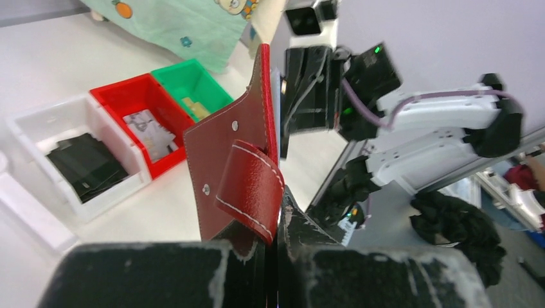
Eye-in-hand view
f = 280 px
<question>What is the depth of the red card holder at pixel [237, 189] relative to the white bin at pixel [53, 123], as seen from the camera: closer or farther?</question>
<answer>Closer.</answer>
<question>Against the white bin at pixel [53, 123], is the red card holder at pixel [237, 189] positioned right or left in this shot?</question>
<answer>Right.</answer>
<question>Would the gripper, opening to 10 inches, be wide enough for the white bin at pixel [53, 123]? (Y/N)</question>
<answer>Y.</answer>
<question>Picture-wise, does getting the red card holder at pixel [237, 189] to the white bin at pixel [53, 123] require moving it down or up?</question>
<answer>Up.</answer>
